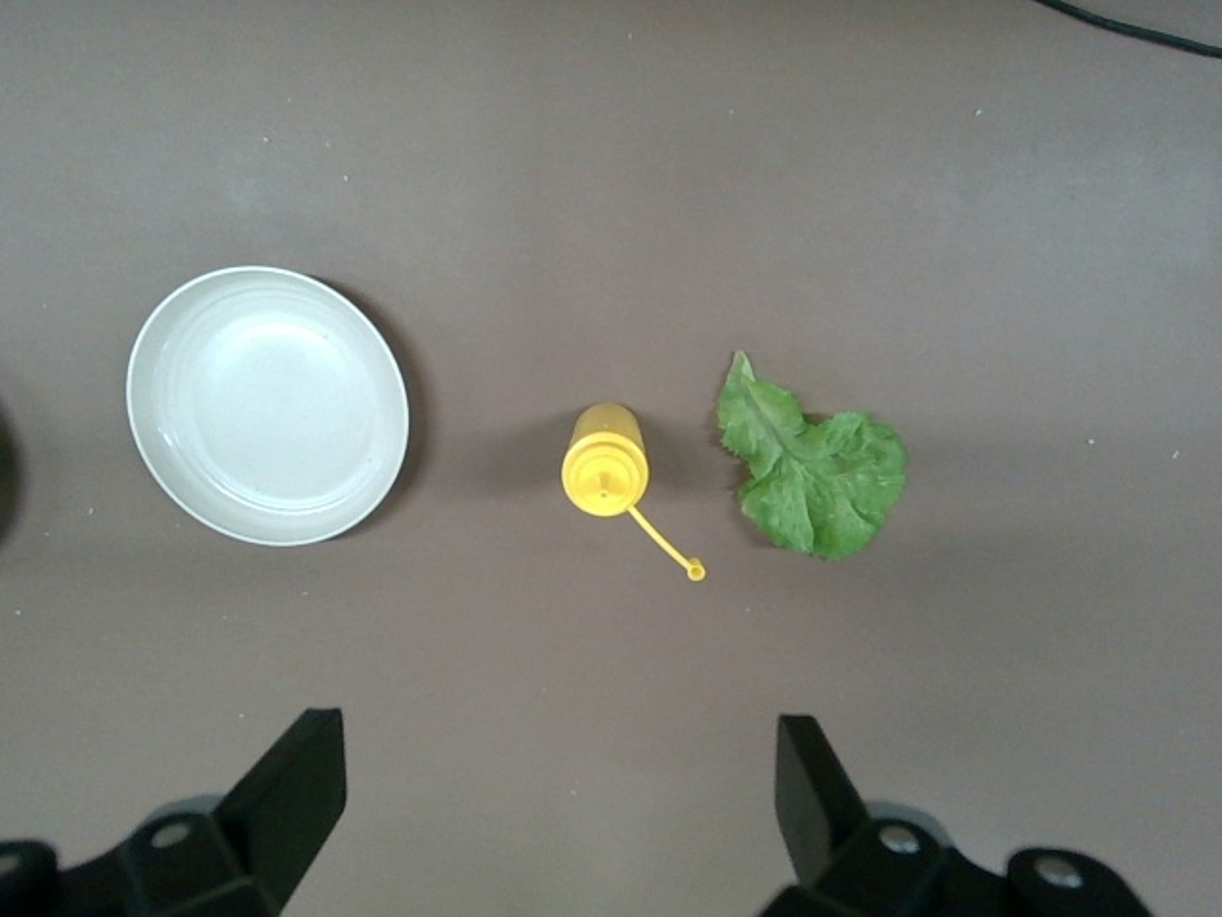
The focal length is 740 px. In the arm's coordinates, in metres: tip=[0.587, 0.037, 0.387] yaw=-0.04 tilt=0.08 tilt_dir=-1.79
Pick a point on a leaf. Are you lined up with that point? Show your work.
Leaf: at (821, 491)
Where the gripper would land: (596, 489)
Gap right in the picture ≈ 0.161 m
Gap up in the picture ≈ -0.038 m
Picture right, in the arm's axes = (cos(yaw), sin(yaw)) = (cos(-0.04), sin(-0.04)) = (0.999, -0.040)
Picture up, in the arm's axes = (-sin(yaw), cos(yaw)) = (0.040, 0.999)
Move = gap right × picture right + gap up × picture up = 0.161 × (0.999, -0.040) + (-0.038) × (0.040, 0.999) = (0.159, -0.044) m
Goal = tip + move = (0.587, 0.037) + (0.159, -0.044) = (0.746, -0.007) m
Length of the move = √(0.159² + (-0.044)²) = 0.165 m
Lined up (within 0.02 m)? 0.165 ≥ 0.02, so no
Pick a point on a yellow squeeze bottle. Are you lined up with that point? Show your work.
Yellow squeeze bottle: at (604, 472)
Where the gripper would land: (596, 489)
Gap right in the picture ≈ 0.004 m
Gap up in the picture ≈ 0.008 m
Picture right, in the arm's axes = (cos(yaw), sin(yaw)) = (cos(-0.04), sin(-0.04)) = (0.999, -0.040)
Picture up, in the arm's axes = (-sin(yaw), cos(yaw)) = (0.040, 0.999)
Move = gap right × picture right + gap up × picture up = 0.004 × (0.999, -0.040) + 0.008 × (0.040, 0.999) = (0.004, 0.008) m
Goal = tip + move = (0.587, 0.037) + (0.004, 0.008) = (0.591, 0.045) m
Length of the move = √(0.004² + 0.008²) = 0.009 m
Lined up (within 0.02 m)? 0.009 < 0.02, so yes
